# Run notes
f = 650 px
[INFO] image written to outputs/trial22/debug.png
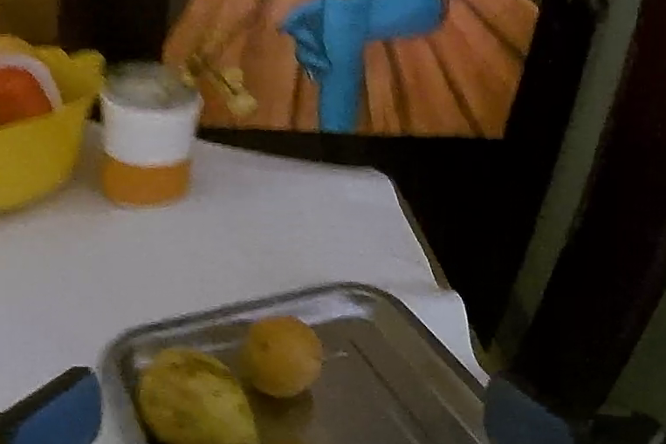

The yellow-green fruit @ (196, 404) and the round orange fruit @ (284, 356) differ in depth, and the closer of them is the yellow-green fruit.
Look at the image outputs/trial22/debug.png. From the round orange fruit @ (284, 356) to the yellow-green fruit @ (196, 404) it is 68 mm.
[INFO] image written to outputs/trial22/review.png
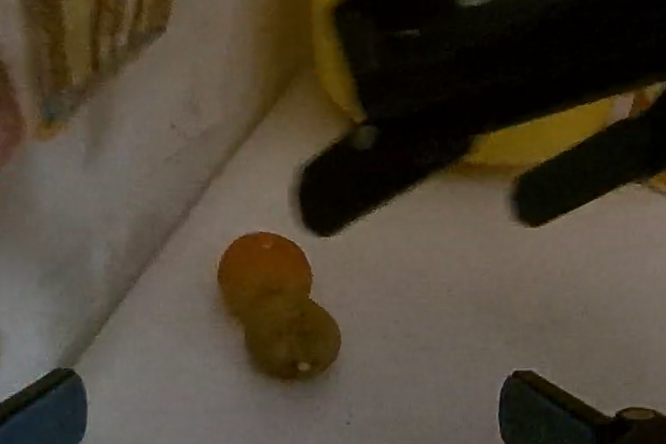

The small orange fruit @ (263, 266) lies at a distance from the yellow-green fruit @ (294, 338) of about 30 mm.
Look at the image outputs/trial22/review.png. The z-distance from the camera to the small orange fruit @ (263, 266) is 212 mm.
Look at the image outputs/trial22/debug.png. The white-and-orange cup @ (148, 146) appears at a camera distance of 509 mm.
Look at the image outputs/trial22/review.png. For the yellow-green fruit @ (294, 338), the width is 30 mm.
